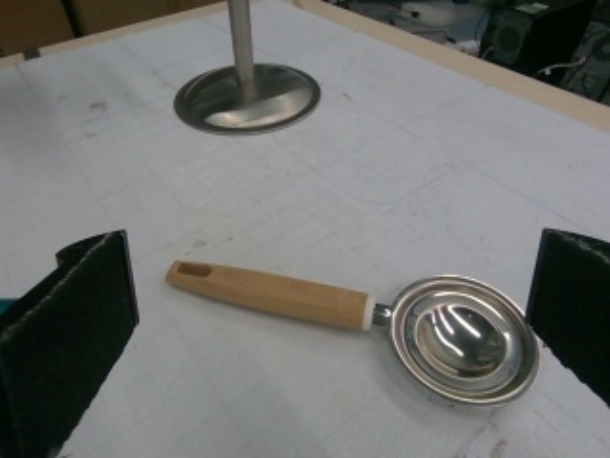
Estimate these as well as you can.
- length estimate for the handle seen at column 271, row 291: 5 inches
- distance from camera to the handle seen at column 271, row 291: 9 inches
